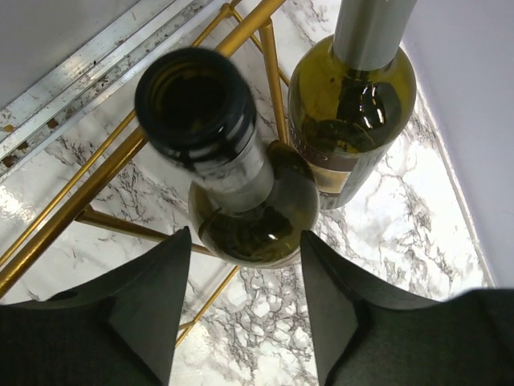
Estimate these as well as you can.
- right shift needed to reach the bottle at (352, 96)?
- yes
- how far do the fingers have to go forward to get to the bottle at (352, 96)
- ~6.1 centimetres
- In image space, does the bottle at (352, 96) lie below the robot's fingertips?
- no
